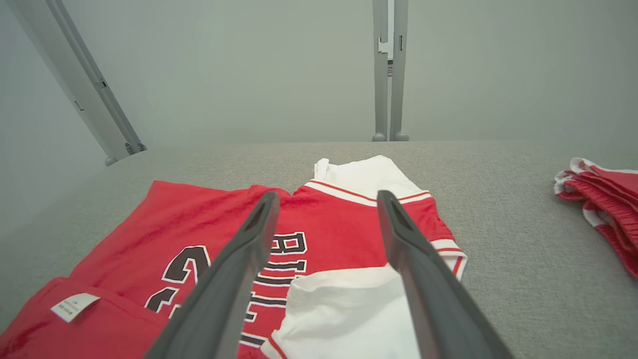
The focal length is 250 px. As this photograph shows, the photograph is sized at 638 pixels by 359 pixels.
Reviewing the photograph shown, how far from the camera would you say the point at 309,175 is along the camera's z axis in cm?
37.8

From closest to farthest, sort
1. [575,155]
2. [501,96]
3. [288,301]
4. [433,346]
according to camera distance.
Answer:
[433,346] < [288,301] < [575,155] < [501,96]

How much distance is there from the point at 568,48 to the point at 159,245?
2.922ft

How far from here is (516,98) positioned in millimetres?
620

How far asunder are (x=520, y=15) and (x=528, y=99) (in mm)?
204

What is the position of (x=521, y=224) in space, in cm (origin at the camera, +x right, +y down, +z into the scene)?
(21.3, 4.9, 25.0)

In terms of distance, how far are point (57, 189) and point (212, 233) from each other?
846mm

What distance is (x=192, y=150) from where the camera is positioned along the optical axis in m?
0.536

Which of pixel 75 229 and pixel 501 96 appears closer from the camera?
pixel 75 229

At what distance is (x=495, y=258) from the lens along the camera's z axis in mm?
224

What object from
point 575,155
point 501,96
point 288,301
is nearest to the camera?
point 288,301

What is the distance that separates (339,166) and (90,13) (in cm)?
97.1

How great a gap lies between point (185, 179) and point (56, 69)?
779 millimetres

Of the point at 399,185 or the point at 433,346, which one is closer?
the point at 433,346

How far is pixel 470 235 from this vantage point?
24.6 cm

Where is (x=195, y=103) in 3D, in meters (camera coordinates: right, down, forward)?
(-0.429, -0.262, 0.860)

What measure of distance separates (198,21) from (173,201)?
608 millimetres

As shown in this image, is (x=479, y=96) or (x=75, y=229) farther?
(x=479, y=96)

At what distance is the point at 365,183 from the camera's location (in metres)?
0.332

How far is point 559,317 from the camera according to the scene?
17.8 cm

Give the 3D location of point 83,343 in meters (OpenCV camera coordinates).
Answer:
(-0.215, 0.153, 0.213)

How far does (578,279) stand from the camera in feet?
0.645

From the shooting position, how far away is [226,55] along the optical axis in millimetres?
733
